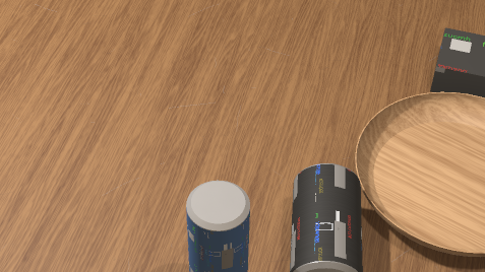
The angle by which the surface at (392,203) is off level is 0 degrees.
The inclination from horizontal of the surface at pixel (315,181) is 24 degrees.
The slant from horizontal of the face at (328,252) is 1 degree.
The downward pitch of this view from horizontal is 47 degrees.
